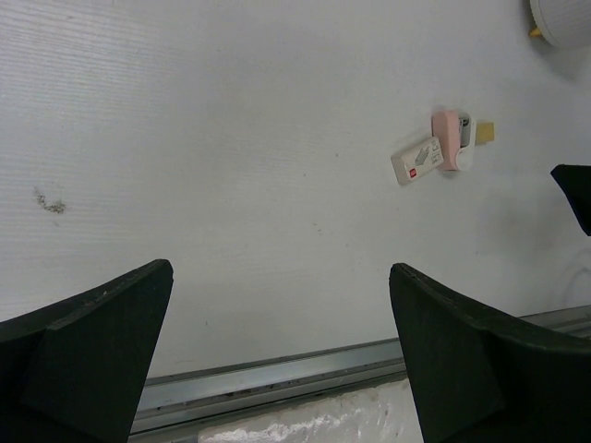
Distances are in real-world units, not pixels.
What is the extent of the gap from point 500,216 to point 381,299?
203mm

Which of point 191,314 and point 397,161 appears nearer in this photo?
point 191,314

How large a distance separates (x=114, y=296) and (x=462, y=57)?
433 mm

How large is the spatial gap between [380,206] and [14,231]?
30.8 centimetres

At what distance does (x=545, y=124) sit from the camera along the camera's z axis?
1.549 ft

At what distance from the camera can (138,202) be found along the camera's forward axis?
273mm

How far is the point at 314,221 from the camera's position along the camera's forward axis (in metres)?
0.34

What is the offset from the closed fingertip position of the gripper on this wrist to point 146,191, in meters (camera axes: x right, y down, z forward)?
(-0.105, -0.044, 0.125)

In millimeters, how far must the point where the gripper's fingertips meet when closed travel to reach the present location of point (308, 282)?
199

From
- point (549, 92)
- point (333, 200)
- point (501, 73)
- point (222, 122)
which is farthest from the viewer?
point (549, 92)

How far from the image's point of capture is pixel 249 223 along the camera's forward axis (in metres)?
0.31

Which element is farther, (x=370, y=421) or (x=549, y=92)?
(x=549, y=92)

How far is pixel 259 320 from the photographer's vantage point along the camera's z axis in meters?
0.33

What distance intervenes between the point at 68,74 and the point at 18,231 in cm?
11.3

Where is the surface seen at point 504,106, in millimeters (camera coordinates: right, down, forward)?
(259, -147, 434)

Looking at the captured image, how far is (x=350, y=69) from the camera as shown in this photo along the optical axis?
338mm

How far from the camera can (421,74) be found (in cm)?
37.5

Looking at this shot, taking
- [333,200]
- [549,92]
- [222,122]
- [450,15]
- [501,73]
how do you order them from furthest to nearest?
[549,92]
[501,73]
[450,15]
[333,200]
[222,122]

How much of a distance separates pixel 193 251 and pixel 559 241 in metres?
0.51

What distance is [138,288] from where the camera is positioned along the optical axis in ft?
0.39

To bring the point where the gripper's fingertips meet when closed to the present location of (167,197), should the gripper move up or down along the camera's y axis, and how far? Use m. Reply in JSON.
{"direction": "up", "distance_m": 0.040}

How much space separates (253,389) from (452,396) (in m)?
0.29

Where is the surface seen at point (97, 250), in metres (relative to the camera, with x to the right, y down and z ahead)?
(-0.143, 0.017, 0.264)

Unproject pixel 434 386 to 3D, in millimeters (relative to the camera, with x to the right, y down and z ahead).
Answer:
(41, 45, 102)

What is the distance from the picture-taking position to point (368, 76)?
348mm

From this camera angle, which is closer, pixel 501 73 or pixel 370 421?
pixel 370 421

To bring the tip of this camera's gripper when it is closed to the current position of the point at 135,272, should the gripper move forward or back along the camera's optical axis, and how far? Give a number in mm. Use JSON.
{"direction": "back", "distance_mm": 26}
